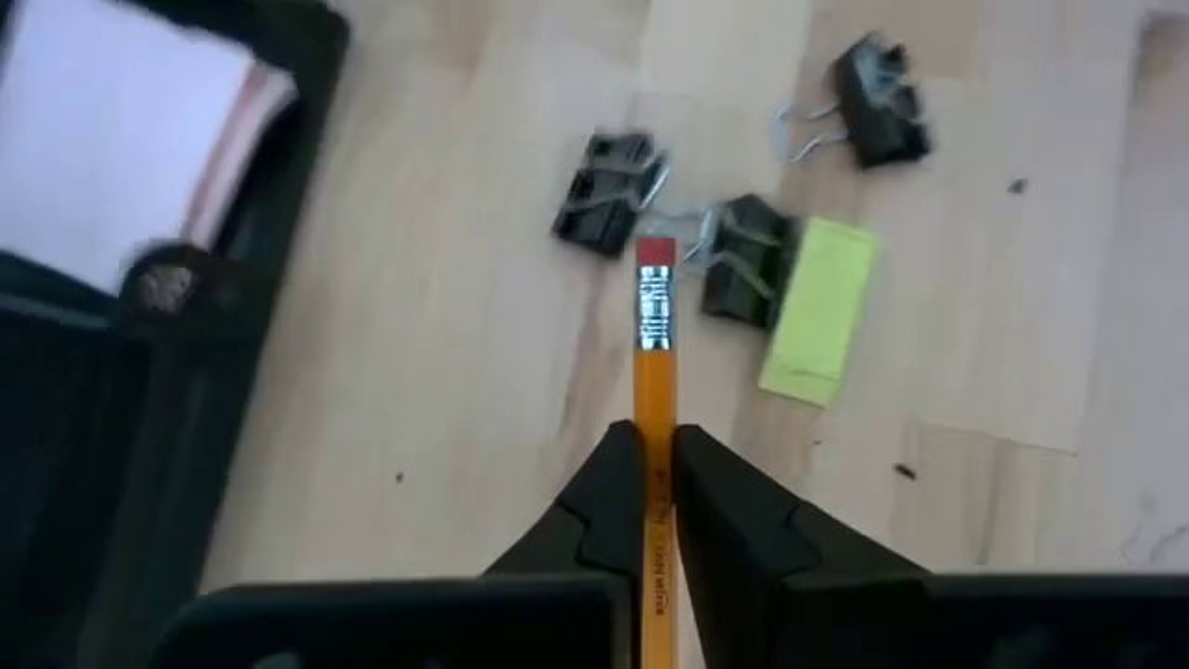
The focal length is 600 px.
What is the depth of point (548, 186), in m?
0.168
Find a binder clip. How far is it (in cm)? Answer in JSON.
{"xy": [621, 177], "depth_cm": 16.0}
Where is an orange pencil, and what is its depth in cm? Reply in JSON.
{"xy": [654, 361], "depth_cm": 9.7}
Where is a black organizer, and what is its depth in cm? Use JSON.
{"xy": [130, 368], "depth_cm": 16.4}
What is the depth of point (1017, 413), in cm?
15.8
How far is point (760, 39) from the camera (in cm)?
16.9
